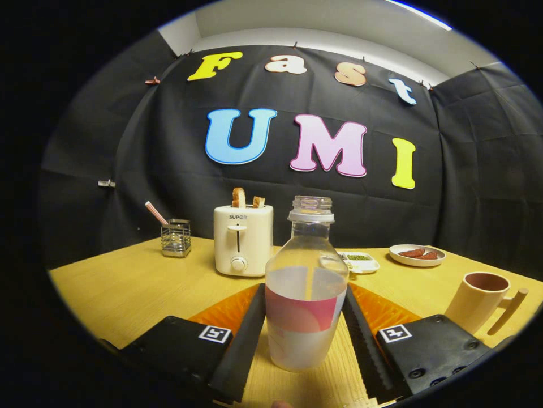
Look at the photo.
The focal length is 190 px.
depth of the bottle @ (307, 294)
102 millimeters
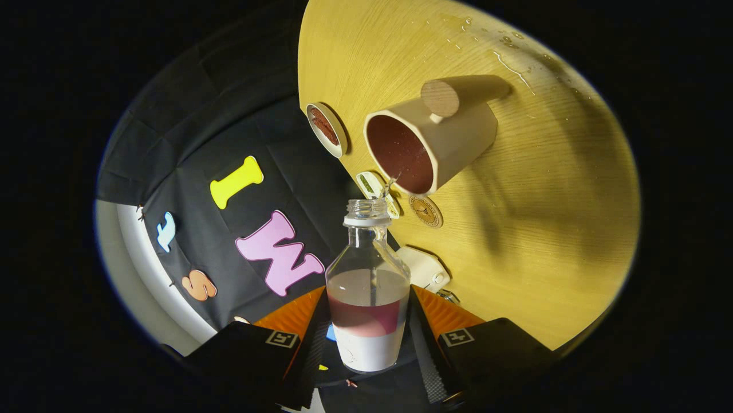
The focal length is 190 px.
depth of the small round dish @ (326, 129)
503 millimeters
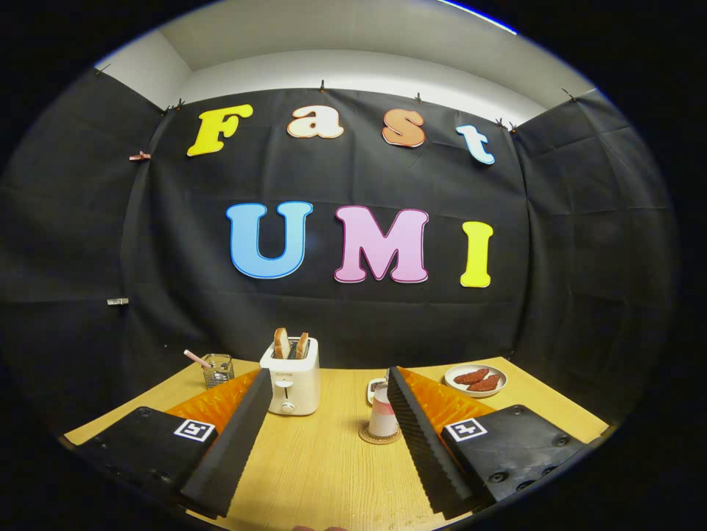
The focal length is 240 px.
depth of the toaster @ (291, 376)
422 millimeters
